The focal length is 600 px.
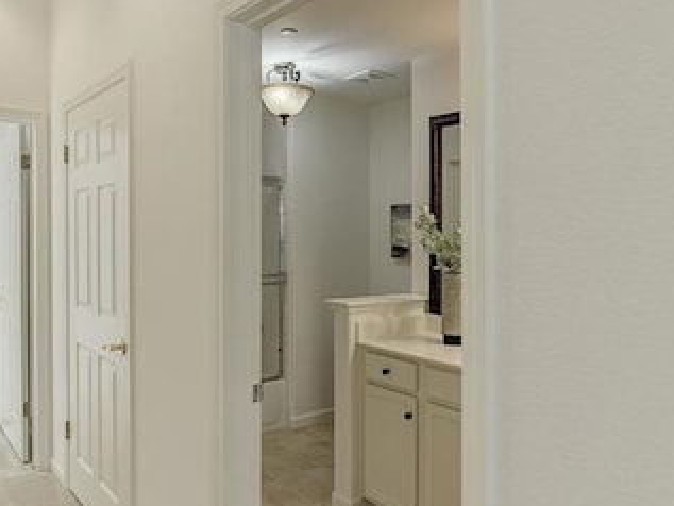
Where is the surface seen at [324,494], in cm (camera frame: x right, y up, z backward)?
(-8, -131, -322)

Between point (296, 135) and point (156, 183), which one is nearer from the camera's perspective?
point (156, 183)

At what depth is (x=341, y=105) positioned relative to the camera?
4.83m

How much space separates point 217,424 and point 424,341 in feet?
5.23

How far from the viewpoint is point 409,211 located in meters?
4.64

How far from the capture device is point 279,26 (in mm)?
3170

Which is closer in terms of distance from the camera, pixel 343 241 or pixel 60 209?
pixel 60 209

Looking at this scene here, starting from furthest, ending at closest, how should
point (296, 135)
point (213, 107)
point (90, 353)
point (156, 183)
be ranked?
point (296, 135), point (90, 353), point (156, 183), point (213, 107)

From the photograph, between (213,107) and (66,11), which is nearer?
(213,107)

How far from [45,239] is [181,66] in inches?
70.4

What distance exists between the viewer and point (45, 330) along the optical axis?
3.21 metres

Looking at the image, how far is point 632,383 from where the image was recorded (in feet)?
2.86

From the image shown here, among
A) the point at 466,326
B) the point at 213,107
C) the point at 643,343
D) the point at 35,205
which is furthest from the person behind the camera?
the point at 35,205

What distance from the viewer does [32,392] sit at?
3265mm

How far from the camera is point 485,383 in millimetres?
1018

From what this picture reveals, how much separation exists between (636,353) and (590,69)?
405mm

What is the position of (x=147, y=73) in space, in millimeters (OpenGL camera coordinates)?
(-705, 661, -2169)

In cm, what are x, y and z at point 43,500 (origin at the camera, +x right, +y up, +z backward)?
(-151, -128, -287)

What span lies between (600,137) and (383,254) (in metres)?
4.06

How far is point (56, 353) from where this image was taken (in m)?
3.13

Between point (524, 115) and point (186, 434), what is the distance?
1441 millimetres

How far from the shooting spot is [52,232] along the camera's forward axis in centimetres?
320

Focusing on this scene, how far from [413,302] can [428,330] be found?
0.63 ft
